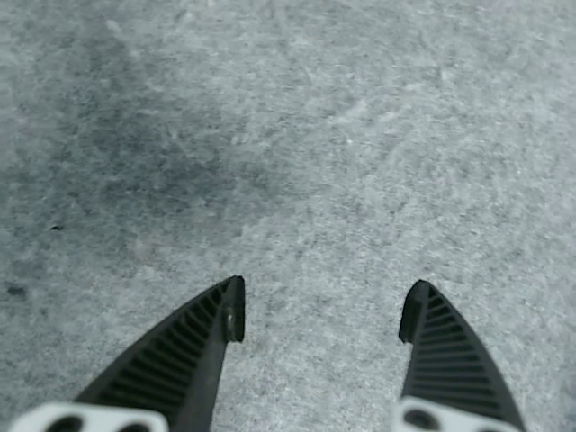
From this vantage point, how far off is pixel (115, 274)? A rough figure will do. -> 7 inches
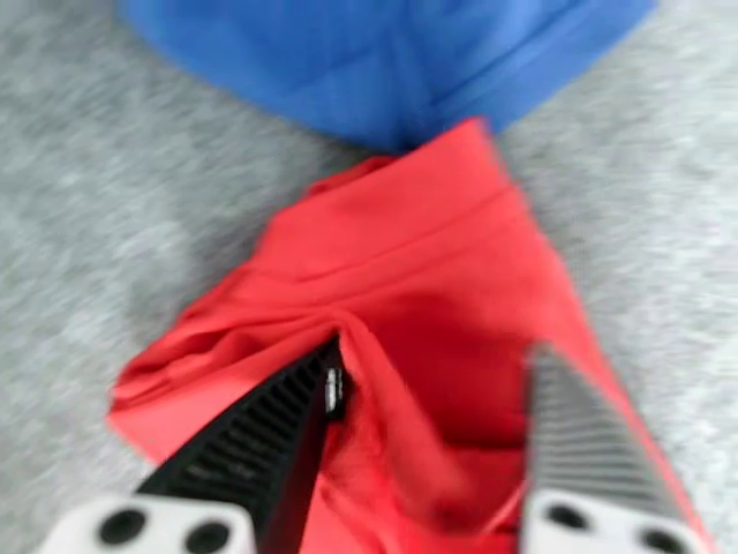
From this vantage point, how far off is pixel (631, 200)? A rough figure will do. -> 6 inches
